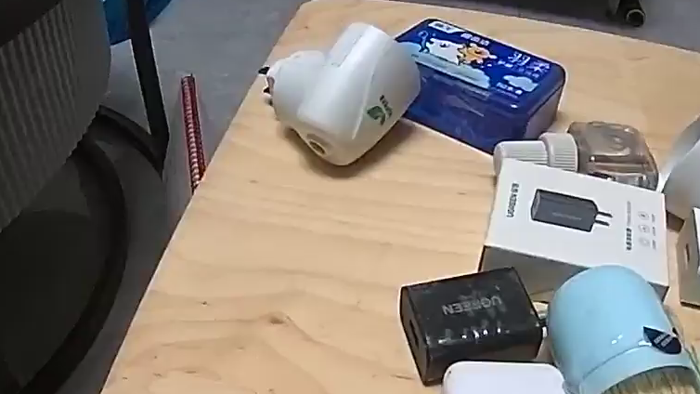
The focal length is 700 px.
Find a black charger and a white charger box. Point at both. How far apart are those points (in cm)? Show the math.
Black charger: pixel (469, 322), depth ≈ 24.5 cm
White charger box: pixel (580, 223), depth ≈ 27.4 cm
Offset in the image plane ≈ 6.2 cm
Depth offset = 27.4 − 24.5 = 2.9 cm
Straight-line distance = √(offset in the image plane² + depth offset²) = √(6.2² + 2.9²) = 6.8 cm
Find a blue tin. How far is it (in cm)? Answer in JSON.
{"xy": [483, 84], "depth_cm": 32.6}
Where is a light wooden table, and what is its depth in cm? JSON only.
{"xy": [297, 256], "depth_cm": 28.8}
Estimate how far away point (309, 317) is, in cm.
26.8
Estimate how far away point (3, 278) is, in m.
0.731
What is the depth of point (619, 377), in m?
0.208
